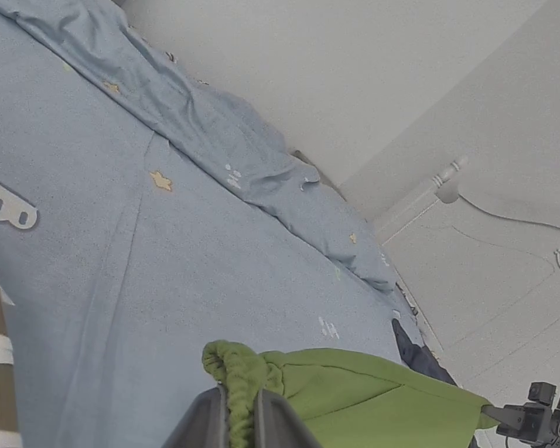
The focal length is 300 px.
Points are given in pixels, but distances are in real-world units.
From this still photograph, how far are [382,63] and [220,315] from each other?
5.409 ft

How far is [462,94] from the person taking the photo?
1532 millimetres

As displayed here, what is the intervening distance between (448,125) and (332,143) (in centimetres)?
64.4

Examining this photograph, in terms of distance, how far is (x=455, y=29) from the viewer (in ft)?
4.651

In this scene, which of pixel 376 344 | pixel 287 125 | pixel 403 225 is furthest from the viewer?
pixel 287 125

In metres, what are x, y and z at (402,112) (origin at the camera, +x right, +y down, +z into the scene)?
(0.719, -0.648, 1.680)

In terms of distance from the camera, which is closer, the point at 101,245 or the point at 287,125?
the point at 101,245

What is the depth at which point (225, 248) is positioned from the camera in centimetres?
34.8

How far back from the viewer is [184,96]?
0.456m

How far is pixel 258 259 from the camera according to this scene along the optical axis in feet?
1.295

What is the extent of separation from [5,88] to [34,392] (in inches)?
10.95

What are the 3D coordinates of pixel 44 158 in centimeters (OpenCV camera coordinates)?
(-19.2, -5.6, 20.3)

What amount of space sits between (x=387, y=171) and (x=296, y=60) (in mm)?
769

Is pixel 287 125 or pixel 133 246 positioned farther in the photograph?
pixel 287 125

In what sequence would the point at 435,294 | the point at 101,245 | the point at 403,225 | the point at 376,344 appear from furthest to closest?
the point at 403,225 → the point at 435,294 → the point at 376,344 → the point at 101,245

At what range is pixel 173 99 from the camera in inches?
17.33

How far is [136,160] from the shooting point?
316mm

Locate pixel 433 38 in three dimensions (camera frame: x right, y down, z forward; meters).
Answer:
(0.855, -1.001, 1.441)

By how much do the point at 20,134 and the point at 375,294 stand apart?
811 mm

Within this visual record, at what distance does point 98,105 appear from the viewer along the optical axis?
0.324 meters

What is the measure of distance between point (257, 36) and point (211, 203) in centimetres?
122.5

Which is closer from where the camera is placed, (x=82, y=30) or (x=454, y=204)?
(x=82, y=30)

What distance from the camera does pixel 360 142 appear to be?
174.1cm
